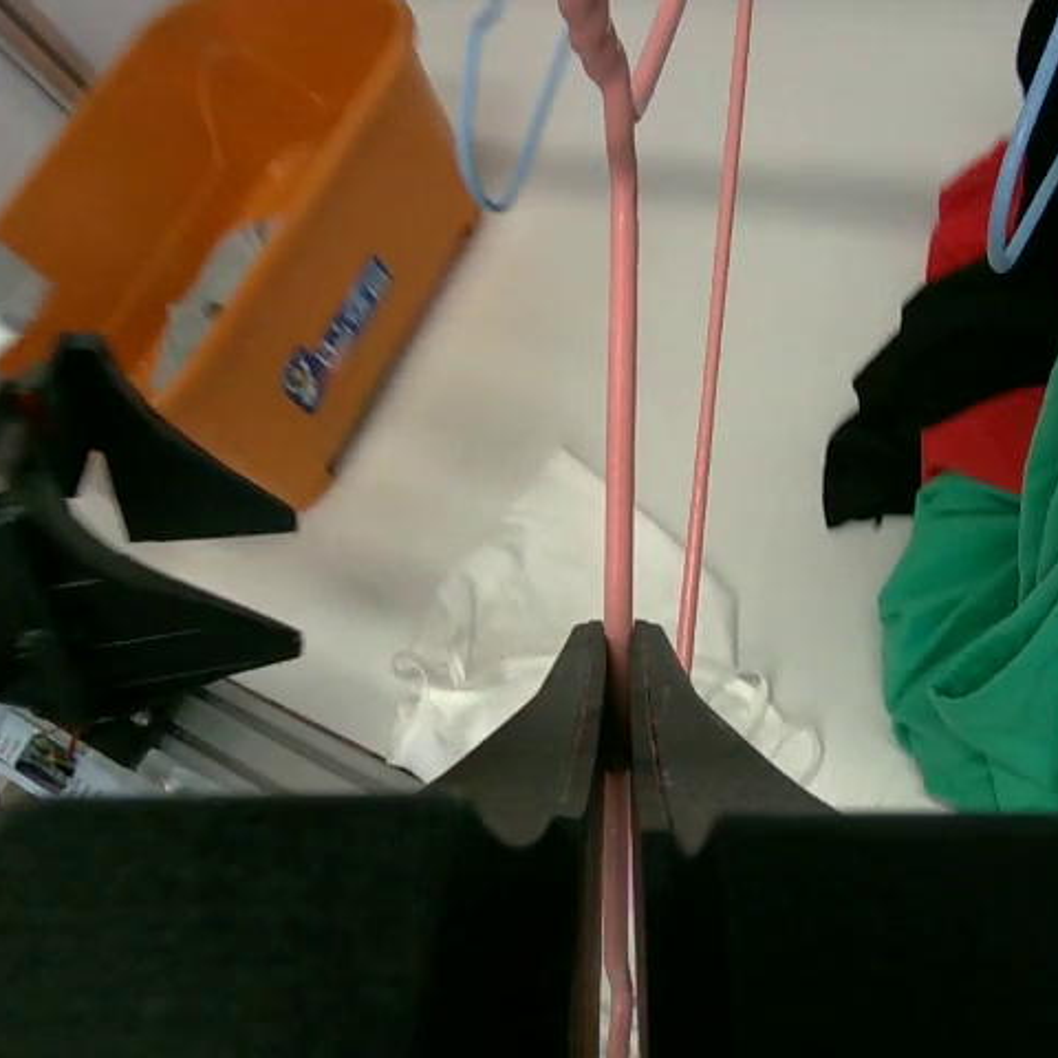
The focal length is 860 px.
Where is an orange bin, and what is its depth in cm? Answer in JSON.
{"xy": [287, 115], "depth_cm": 74.8}
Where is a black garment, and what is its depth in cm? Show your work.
Location: (984, 336)
Endpoints: (822, 493), (1034, 284)
Apparent span = √((1034 - 822)² + (493 - 284)²) = 298 px
Physical span ≈ 16.0 cm
Depth = focal length × physical span / apparent span = 860 × 16.0 / 298 = 46.2 cm
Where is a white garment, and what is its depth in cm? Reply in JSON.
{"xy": [499, 622], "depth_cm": 55.7}
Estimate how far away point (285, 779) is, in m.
0.555
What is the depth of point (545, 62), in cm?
76.8
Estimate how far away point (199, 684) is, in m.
0.344
